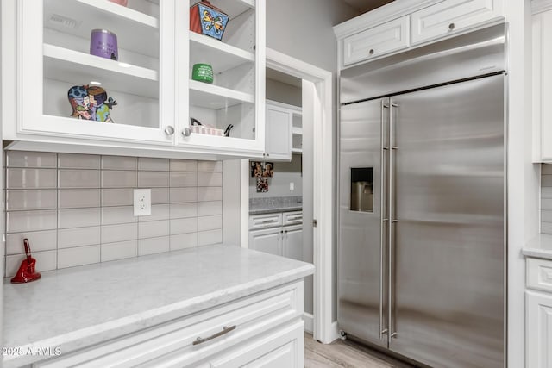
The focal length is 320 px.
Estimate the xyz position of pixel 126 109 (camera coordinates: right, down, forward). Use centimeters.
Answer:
(-54, -27, 116)

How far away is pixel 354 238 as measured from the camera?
93.4 inches

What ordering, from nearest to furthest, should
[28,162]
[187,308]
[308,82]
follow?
[187,308], [28,162], [308,82]

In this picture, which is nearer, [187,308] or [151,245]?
[187,308]

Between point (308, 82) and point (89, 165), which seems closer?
point (89, 165)

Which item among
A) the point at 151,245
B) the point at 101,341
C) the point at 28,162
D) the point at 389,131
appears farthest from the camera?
the point at 389,131

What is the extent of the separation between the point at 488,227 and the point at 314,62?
5.10 feet

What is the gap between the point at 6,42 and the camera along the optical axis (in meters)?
0.89

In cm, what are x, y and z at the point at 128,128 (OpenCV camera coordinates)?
(-52, -19, 113)

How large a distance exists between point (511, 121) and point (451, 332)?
4.05 feet

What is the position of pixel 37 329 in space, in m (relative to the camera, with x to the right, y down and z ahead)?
(-0.58, 0.36, 0.79)

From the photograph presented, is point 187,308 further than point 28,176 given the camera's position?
No

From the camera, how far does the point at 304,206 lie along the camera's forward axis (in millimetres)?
2770

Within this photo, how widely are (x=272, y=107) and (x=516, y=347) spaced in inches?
127

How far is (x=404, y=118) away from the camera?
2.10 meters

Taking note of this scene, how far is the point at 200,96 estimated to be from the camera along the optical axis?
4.45 ft

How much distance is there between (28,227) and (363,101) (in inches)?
80.7

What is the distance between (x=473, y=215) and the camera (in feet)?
5.94

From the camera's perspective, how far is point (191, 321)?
3.32 ft

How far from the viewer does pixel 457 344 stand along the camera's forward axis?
6.14 ft

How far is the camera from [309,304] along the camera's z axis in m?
2.69

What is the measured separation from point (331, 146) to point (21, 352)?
2170 millimetres

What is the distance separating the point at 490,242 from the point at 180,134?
5.53 feet
